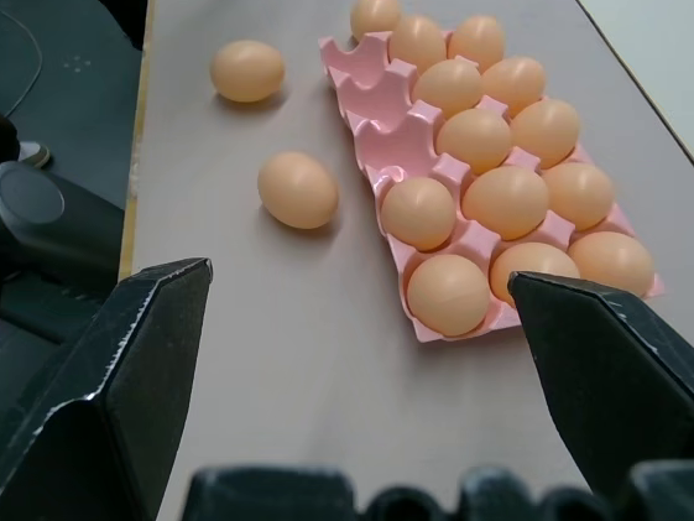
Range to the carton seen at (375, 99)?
Close to 12.7 in.
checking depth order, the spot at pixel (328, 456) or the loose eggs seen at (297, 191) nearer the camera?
The closer one is the spot at pixel (328, 456).
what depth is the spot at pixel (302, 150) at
Maybe 12.4 in.
